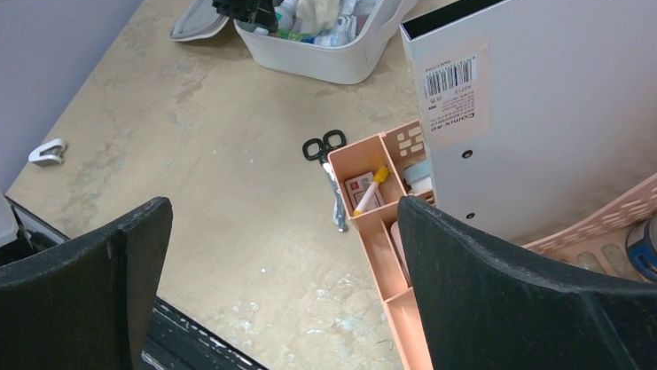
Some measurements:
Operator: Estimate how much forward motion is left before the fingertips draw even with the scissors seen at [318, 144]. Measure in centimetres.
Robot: 28.6 centimetres
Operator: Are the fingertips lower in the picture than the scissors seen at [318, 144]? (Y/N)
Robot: Y
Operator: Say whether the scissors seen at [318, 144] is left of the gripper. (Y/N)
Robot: N
